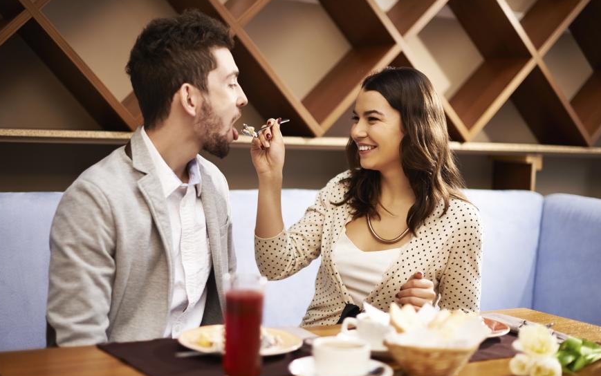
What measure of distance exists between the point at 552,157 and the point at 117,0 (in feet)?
7.11

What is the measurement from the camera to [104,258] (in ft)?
4.74

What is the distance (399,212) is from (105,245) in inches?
31.8

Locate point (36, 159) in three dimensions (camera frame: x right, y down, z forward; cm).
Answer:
(-84, -9, 234)

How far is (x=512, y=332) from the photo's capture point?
1.45 meters

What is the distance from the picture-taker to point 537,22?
3.16 meters

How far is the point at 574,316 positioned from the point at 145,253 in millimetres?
1735

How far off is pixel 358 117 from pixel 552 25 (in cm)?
149

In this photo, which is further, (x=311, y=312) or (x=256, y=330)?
(x=311, y=312)

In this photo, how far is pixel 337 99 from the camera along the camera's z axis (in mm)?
2612

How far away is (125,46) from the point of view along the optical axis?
2.44m

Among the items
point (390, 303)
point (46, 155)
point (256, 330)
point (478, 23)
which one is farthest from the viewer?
point (478, 23)

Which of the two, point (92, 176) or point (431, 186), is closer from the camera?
point (92, 176)

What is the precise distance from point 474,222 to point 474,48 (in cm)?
155

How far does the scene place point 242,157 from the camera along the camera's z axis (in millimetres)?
2727

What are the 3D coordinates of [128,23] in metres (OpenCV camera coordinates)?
(-0.57, -0.55, 2.44)

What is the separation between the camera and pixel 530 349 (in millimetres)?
1137

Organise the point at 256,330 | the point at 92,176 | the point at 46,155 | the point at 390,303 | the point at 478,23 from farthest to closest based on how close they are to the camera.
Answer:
the point at 478,23 → the point at 46,155 → the point at 390,303 → the point at 92,176 → the point at 256,330

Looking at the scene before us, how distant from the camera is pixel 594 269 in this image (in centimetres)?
258

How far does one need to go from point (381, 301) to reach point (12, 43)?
1.37 meters

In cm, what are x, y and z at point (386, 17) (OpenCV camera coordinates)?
(31, -61, 264)

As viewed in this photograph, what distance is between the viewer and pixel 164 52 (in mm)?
1676

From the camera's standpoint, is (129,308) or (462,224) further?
(462,224)
